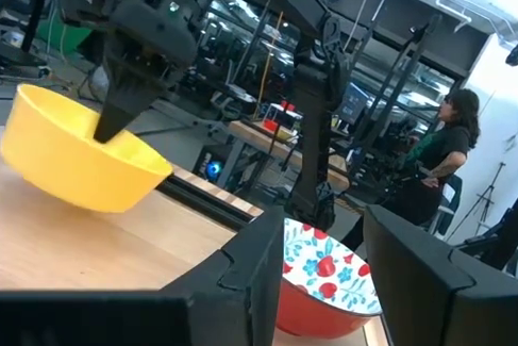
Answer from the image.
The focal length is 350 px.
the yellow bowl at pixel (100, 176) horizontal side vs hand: Left.
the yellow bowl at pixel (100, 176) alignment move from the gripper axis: Left 14.3 cm, then down 3.2 cm.
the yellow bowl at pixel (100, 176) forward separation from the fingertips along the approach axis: 11.8 cm.
